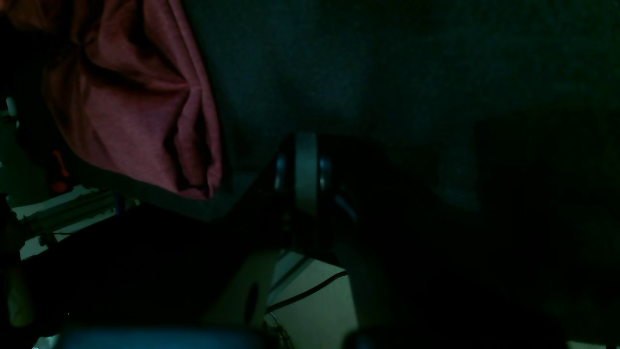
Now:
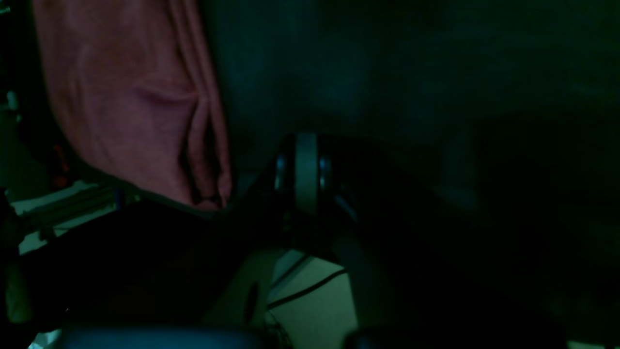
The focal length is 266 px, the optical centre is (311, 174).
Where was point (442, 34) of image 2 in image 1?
[433, 35]
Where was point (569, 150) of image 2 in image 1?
[560, 149]
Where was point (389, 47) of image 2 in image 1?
[381, 49]
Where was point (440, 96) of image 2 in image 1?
[432, 97]
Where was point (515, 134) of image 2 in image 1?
[506, 133]
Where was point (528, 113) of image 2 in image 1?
[518, 112]
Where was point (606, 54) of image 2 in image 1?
[593, 53]
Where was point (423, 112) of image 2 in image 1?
[415, 113]
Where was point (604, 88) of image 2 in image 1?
[593, 87]
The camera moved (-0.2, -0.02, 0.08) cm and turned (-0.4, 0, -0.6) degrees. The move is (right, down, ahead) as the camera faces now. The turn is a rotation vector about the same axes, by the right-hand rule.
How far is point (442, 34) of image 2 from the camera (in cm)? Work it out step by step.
In image 1: (433, 35)
Lens distortion: small
Corrected for the turn = (433, 35) rotated by (0.4, 0, 0.6) degrees = (435, 34)
Shift in x = 435 − 442 = -7 px, too small to triangulate
Estimated depth ≈ 8.0 cm
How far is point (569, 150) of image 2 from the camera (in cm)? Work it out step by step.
In image 1: (560, 149)
Lens distortion: small
Corrected for the turn = (560, 149) rotated by (0.4, 0, 0.6) degrees = (560, 150)
Shift in x = 560 − 569 = -9 px, too small to triangulate
Estimated depth ≈ 7.2 cm
